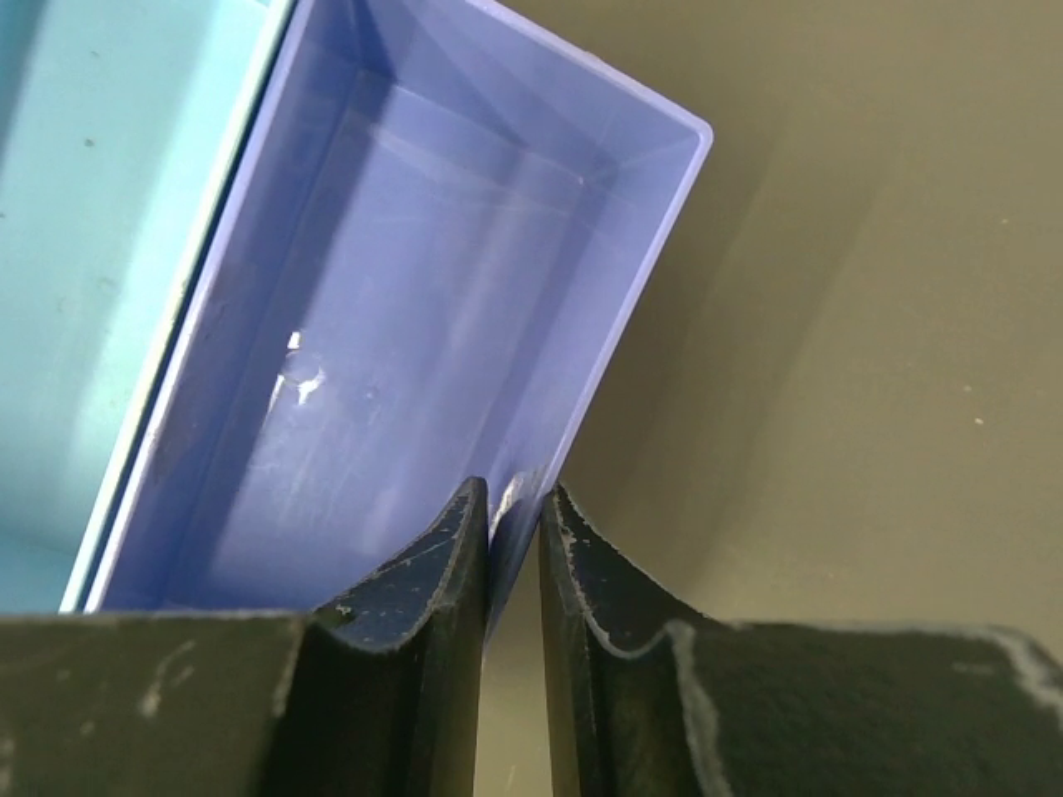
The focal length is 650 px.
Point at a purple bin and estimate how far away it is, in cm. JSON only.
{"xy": [384, 332], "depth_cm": 18.1}
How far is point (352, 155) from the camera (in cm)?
17.0
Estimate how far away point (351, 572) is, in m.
0.193
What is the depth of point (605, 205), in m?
0.164
